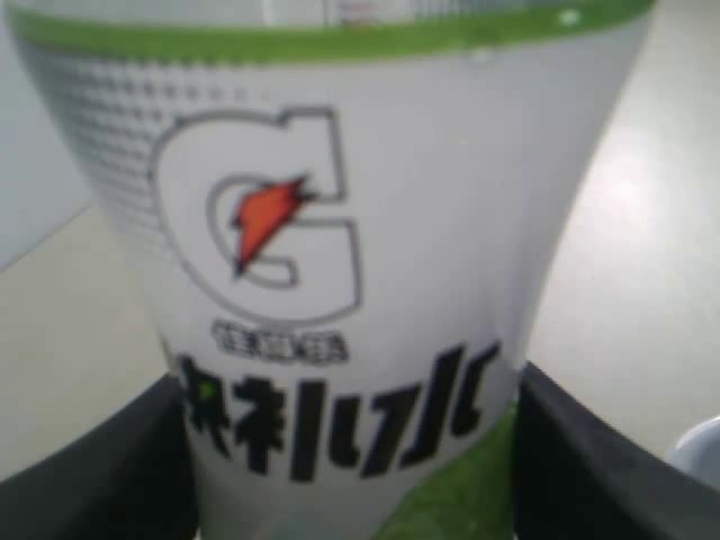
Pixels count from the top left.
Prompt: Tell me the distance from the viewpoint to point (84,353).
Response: 244 mm

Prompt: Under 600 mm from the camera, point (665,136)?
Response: yes

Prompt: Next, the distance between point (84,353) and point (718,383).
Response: 241 mm

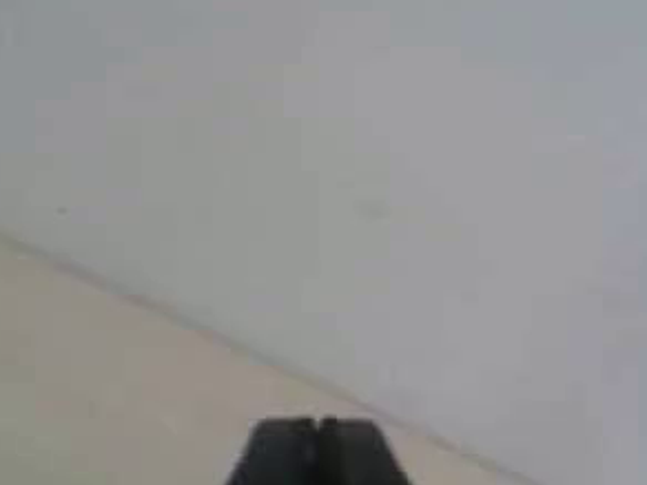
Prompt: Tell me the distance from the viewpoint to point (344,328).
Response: 701 mm

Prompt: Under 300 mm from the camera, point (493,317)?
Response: no

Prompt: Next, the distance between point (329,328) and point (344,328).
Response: 10 mm

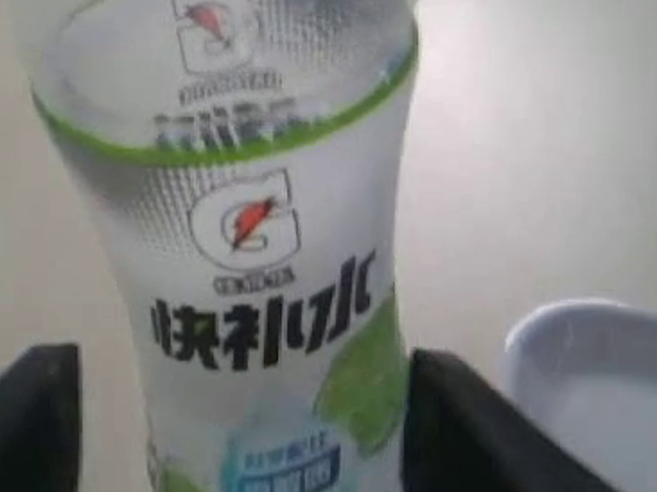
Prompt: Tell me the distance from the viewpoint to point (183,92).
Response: 128 mm

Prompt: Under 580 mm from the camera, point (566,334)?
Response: yes

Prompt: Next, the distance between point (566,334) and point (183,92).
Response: 178 mm

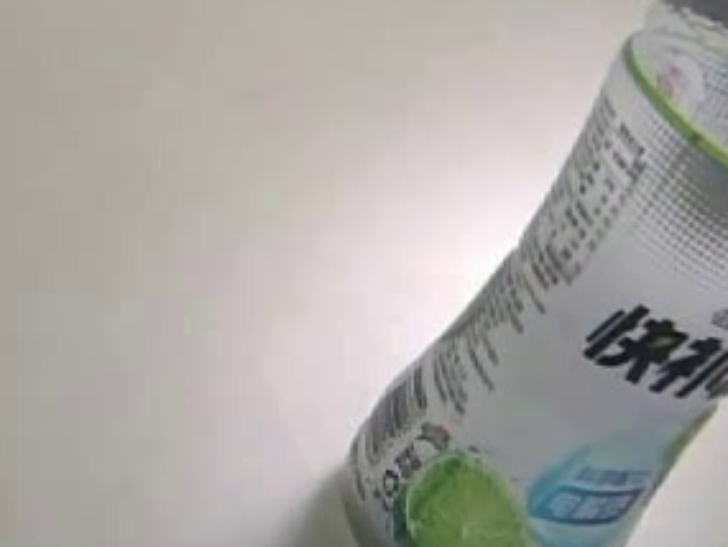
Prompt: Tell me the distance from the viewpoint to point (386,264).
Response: 422 mm

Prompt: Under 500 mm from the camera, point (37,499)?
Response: yes

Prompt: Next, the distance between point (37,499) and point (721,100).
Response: 167 mm

